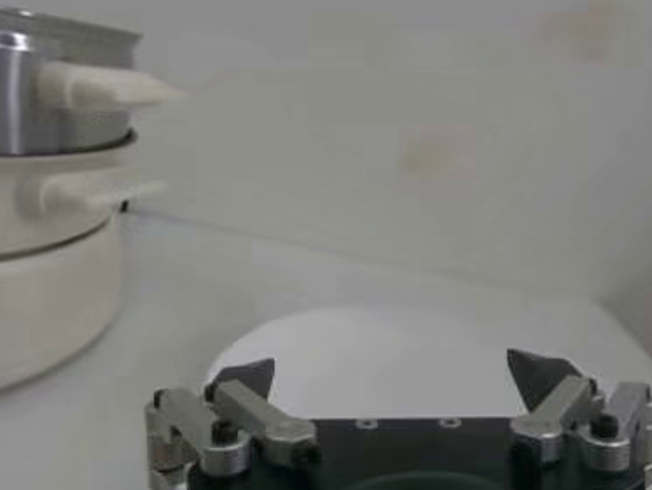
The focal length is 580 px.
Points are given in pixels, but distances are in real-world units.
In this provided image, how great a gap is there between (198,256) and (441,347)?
292 millimetres

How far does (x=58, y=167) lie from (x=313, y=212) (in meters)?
0.411

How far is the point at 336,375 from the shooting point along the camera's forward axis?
43.7cm

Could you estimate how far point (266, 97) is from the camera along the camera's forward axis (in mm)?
693

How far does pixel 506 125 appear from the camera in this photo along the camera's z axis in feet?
2.192

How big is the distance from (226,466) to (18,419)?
10.21 inches

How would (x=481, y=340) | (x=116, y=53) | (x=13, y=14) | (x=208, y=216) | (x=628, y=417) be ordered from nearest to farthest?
(x=628, y=417), (x=13, y=14), (x=116, y=53), (x=481, y=340), (x=208, y=216)

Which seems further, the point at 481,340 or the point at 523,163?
the point at 523,163

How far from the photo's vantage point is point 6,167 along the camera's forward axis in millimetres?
312

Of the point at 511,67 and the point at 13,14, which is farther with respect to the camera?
the point at 511,67

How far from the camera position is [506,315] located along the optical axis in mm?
623

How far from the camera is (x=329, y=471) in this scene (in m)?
0.144

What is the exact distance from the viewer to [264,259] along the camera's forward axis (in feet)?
2.177

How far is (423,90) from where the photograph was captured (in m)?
0.669

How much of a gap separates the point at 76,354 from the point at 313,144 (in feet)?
1.242

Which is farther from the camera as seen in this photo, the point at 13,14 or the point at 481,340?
the point at 481,340

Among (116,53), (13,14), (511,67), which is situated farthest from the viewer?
(511,67)

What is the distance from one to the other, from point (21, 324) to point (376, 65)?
47.1 cm

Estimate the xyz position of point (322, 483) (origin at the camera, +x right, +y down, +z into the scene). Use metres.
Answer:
(-0.001, 0.057, 0.140)

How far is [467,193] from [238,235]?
288 mm

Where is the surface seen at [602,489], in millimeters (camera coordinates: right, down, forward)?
(67, 59, 135)

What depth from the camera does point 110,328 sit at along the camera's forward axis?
0.464m

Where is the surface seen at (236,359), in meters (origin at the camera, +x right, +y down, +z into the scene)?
(-0.060, 0.077, 0.398)
